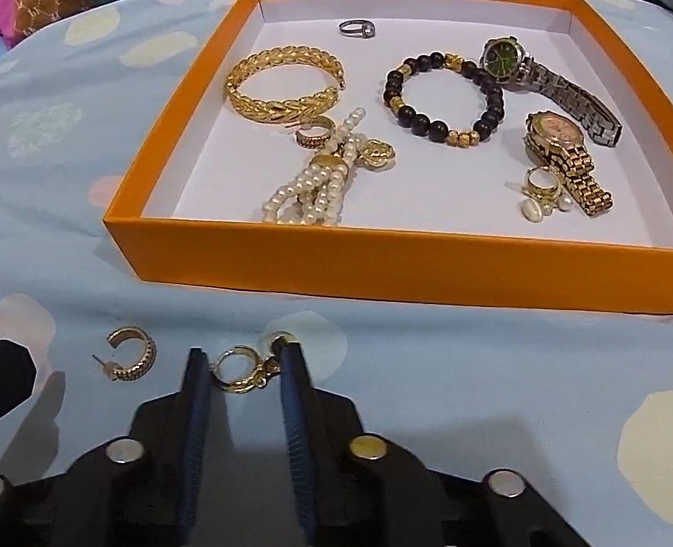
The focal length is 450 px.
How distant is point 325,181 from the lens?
6.13 inches

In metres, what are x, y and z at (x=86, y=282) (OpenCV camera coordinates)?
(-0.089, 0.004, 0.146)

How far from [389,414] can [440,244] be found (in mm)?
45

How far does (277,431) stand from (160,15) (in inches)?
12.22

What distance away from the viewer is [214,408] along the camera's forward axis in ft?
0.391

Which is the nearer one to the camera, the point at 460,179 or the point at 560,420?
the point at 560,420

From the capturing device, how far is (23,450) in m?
0.110

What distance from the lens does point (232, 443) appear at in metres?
0.114

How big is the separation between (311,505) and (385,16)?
0.264 metres

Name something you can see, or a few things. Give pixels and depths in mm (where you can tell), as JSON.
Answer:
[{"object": "small ring", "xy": [357, 28]}, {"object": "black bead bracelet", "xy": [445, 98]}, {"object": "gold hoop earring", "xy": [132, 355]}, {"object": "gold bangle", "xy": [285, 90]}, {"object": "gold clasp earring", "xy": [241, 371], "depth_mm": 126}, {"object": "orange tray", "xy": [426, 272], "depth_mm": 120}]

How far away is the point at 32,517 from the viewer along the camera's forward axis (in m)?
0.057

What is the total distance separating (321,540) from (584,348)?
0.096 m

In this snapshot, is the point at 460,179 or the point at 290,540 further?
the point at 460,179

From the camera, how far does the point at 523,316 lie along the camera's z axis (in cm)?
12.8

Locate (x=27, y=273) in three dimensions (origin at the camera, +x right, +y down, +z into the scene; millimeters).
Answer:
(-121, 1, 151)

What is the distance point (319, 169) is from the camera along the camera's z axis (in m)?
0.155

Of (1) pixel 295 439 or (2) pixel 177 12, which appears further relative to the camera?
(2) pixel 177 12

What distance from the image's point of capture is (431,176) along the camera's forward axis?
16.7 centimetres
